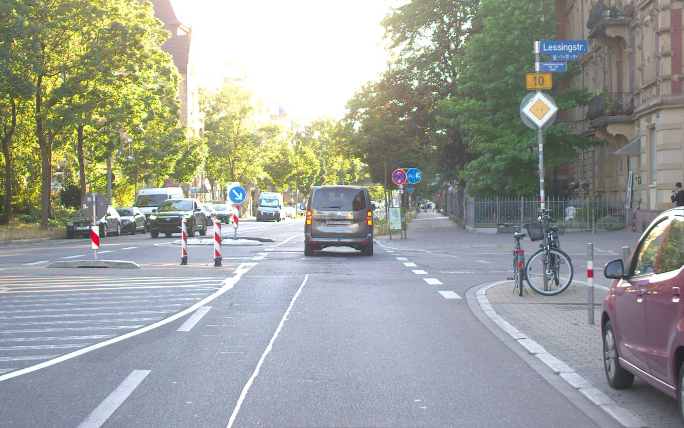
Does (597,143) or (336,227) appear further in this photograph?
(597,143)

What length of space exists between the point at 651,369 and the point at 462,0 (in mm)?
47467

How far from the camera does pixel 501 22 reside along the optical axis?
50095 mm

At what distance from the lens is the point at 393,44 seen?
218 ft

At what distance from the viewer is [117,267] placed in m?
26.0

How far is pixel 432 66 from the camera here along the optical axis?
5873 cm

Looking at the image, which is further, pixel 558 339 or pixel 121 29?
pixel 121 29

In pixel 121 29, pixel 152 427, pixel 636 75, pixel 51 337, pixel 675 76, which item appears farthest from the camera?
pixel 121 29

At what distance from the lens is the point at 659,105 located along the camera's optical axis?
4021 centimetres

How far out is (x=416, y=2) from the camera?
6226cm

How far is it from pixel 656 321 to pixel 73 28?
45236 mm

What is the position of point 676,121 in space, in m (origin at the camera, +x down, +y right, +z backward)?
(-2.80, 10.74, -38.95)

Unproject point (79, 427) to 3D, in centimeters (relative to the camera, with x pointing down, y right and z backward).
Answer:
(142, -171, -801)

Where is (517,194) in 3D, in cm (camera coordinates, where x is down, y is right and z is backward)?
(-68, 789, -5430)

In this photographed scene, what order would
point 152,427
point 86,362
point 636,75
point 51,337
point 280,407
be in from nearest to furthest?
point 152,427, point 280,407, point 86,362, point 51,337, point 636,75

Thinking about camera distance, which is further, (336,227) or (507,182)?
(507,182)

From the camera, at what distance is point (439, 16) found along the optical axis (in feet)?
188

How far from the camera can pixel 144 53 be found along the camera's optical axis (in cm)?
5172

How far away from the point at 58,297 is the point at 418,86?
4677 cm

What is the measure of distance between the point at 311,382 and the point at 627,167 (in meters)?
42.2

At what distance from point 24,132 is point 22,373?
187 ft

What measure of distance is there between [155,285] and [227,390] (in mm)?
11092

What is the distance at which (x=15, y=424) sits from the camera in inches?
316
